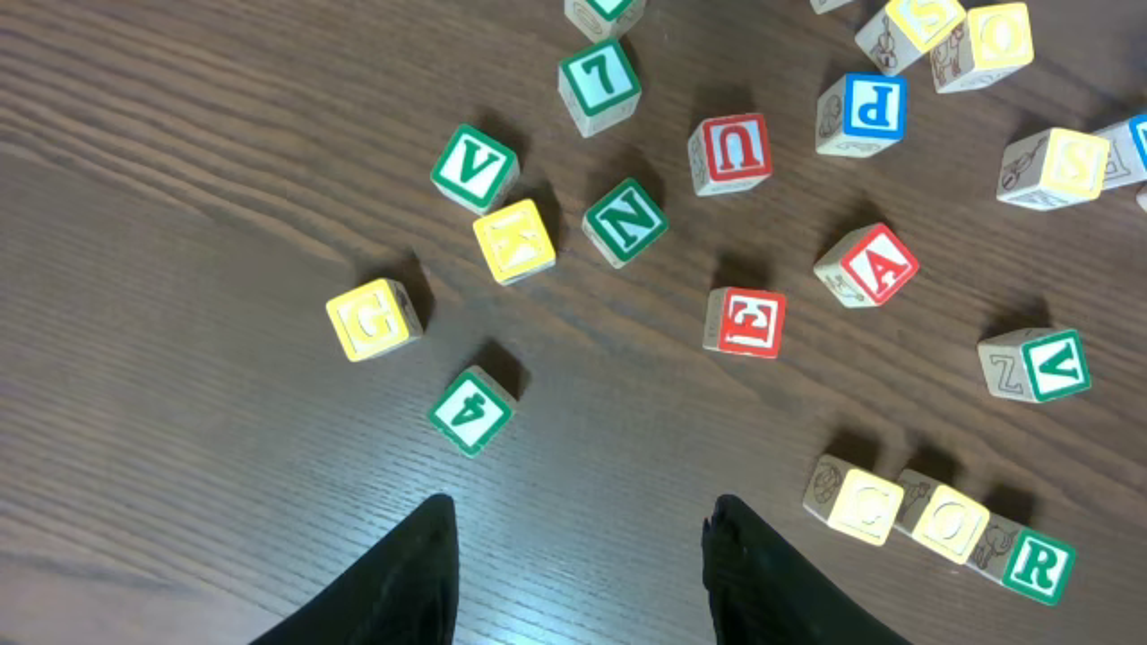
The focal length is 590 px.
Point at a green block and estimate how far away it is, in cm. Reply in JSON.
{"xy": [1036, 574], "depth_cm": 27.5}
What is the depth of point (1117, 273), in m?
0.308
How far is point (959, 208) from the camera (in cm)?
30.5
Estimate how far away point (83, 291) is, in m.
0.289
